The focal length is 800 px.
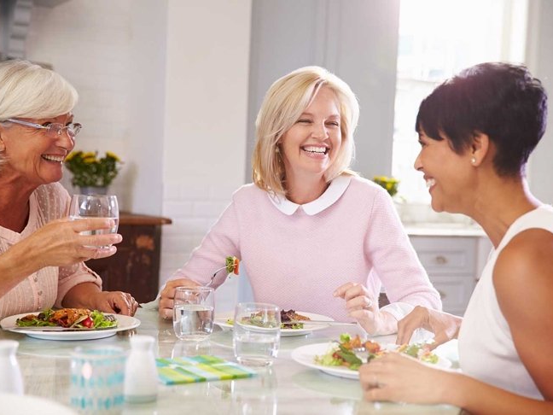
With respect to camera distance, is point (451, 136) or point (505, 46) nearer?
point (451, 136)

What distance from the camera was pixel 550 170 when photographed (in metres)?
5.48

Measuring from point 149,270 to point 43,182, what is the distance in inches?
68.7

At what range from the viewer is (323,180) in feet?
9.03

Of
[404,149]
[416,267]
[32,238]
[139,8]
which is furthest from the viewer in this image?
[404,149]

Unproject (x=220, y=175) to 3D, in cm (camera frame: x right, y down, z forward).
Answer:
(-29, -17, 420)

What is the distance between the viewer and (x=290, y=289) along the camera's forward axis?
8.52 ft

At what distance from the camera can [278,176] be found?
9.10 ft

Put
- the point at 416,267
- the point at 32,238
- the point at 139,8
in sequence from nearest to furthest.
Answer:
the point at 32,238
the point at 416,267
the point at 139,8

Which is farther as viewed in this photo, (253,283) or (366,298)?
(253,283)

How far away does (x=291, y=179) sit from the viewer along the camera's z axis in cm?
278

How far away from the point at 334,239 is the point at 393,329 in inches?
21.3

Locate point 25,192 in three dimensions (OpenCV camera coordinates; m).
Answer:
(-0.72, -0.04, 2.31)

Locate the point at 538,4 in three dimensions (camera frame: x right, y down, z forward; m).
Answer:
(1.75, -1.35, 5.35)

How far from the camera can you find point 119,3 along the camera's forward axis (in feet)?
14.5

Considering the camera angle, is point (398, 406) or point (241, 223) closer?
point (398, 406)

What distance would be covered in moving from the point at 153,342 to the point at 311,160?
4.43ft

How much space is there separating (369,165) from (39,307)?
10.0ft

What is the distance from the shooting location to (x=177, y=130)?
4.09 metres

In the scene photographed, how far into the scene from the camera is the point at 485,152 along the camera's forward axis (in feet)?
5.05

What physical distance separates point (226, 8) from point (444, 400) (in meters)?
3.12

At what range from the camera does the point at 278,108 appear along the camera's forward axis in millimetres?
2693

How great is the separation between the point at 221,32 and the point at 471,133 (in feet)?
9.20
